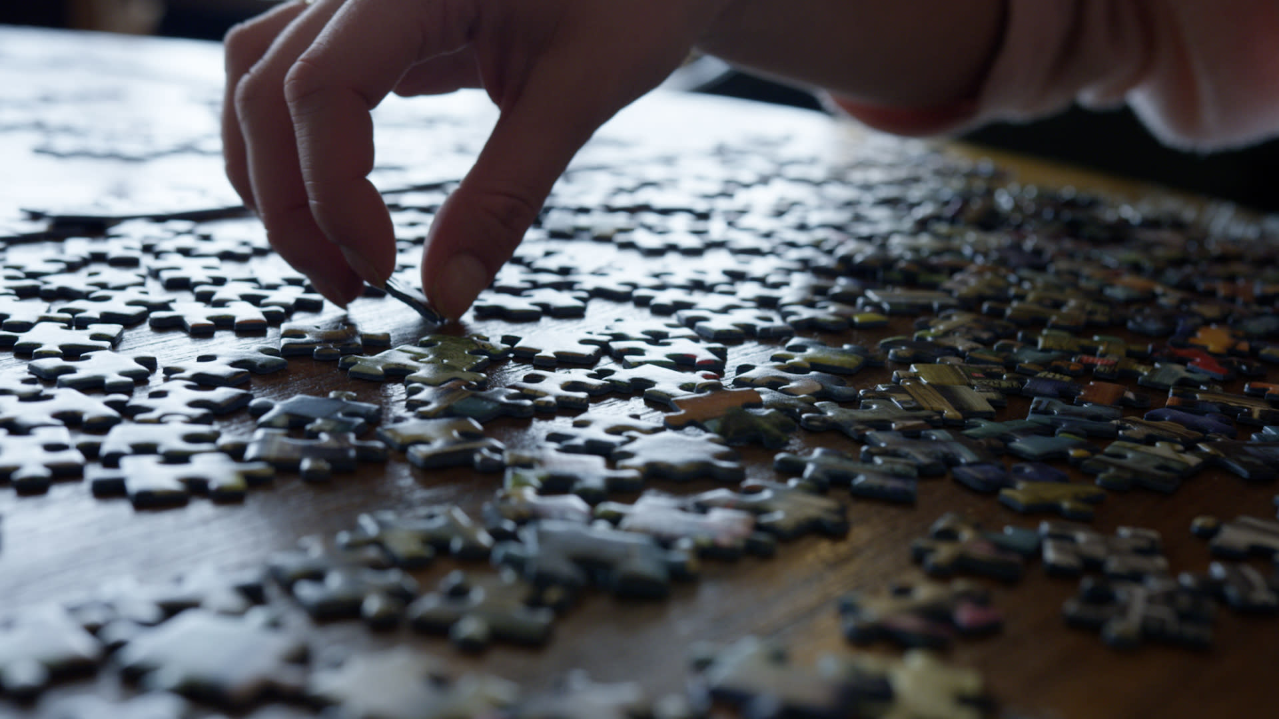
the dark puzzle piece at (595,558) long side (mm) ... 24
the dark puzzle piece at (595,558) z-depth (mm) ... 173
